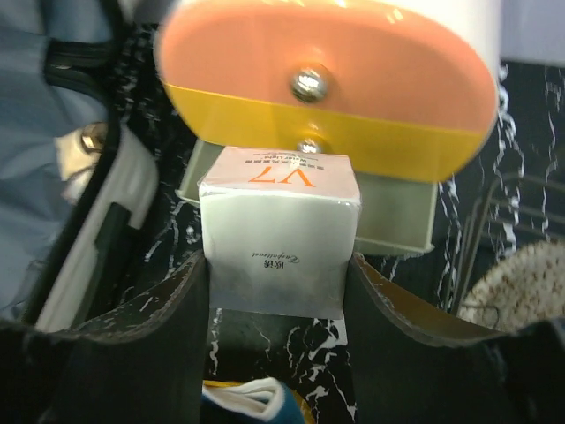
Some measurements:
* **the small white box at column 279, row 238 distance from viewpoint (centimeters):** 12.0
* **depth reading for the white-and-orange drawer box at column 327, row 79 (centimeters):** 19.6
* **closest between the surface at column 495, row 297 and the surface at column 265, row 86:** surface at column 265, row 86
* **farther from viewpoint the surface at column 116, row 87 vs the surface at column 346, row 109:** surface at column 116, row 87
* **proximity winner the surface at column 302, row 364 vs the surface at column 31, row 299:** surface at column 31, row 299
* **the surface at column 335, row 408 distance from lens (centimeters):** 33.1
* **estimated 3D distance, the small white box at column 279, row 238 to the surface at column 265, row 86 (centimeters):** 13.8
